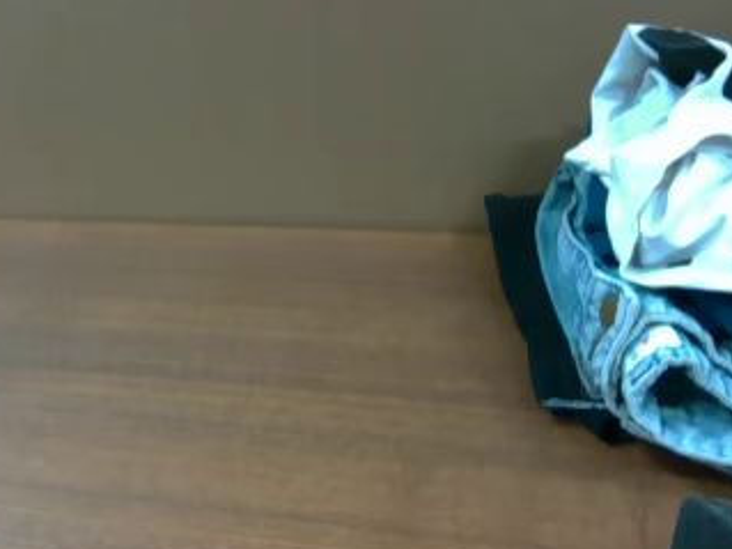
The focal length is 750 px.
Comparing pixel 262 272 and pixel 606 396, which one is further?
pixel 262 272

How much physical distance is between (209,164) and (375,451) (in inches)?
13.14

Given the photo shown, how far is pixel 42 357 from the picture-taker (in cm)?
47.5

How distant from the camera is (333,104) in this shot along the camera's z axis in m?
0.59

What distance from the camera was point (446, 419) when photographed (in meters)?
0.41

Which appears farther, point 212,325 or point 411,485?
point 212,325

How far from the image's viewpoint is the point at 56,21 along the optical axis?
1.909 ft

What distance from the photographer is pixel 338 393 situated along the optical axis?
0.44 m

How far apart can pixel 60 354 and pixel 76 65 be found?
25.9 cm

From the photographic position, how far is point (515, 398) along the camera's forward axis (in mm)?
429

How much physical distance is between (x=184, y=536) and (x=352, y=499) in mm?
80

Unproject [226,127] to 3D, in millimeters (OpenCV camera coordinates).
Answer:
(-117, -122, 612)

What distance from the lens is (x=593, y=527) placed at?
1.125 ft

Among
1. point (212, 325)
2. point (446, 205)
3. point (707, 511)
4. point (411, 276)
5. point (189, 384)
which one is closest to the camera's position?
point (707, 511)

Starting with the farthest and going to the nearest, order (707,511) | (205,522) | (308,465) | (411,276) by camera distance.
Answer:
(411,276)
(308,465)
(205,522)
(707,511)

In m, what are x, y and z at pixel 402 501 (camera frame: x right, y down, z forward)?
(0.017, 0.108, 0.359)

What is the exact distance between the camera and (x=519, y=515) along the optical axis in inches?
13.74

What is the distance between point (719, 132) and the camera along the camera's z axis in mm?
363

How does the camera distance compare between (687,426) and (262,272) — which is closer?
(687,426)

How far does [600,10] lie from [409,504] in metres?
0.37

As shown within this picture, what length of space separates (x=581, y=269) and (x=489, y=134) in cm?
20.8

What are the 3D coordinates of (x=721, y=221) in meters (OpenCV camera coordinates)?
(0.167, -0.025, 0.356)

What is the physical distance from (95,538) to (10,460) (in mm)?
83
